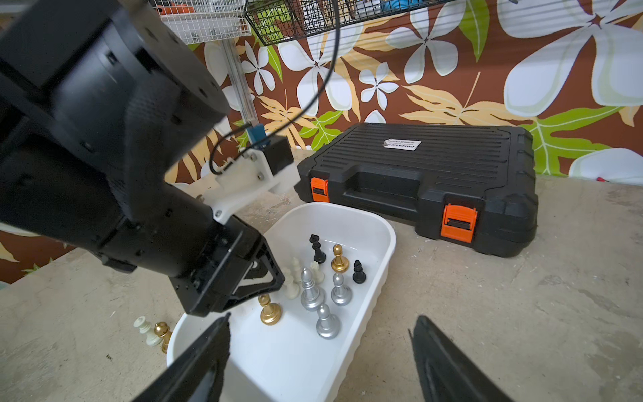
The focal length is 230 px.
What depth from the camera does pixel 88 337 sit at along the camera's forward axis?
1.002 feet

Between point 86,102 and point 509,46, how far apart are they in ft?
1.832

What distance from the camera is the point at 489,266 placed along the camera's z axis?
0.286 m

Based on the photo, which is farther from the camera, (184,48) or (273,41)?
(273,41)

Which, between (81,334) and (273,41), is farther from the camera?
(273,41)

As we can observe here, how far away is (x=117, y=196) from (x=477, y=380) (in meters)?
0.173

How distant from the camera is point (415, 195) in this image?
1.159 ft

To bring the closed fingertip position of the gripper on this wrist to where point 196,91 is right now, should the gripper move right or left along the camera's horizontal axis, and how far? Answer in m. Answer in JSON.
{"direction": "left", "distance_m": 0.059}

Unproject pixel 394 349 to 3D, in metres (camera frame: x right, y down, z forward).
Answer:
(0.076, 0.142, 0.231)

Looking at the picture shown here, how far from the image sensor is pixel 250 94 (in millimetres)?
802

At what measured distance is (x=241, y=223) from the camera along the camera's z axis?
0.555 ft

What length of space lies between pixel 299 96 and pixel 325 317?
0.607 m

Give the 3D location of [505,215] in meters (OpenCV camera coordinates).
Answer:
(0.212, 0.016, 0.257)

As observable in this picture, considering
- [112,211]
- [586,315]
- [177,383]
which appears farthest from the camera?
[586,315]

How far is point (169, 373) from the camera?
0.215 feet

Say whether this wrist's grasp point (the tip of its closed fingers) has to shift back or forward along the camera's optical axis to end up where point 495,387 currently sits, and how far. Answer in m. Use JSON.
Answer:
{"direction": "back", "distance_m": 0.033}

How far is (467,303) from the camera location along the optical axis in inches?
10.01

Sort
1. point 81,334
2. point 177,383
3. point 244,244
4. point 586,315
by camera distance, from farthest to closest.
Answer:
point 81,334 > point 586,315 > point 244,244 > point 177,383

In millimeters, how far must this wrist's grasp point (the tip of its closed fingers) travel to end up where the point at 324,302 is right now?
202

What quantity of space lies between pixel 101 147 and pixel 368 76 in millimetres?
557

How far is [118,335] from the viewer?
0.985ft

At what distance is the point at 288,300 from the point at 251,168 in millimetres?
177

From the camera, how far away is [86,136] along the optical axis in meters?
0.099

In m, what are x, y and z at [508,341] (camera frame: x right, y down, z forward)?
(0.183, 0.128, 0.219)

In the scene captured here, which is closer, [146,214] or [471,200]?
[146,214]

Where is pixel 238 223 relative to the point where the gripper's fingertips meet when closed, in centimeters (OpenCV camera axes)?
(-6.2, -3.4, 7.5)

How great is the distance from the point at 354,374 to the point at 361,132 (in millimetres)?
442
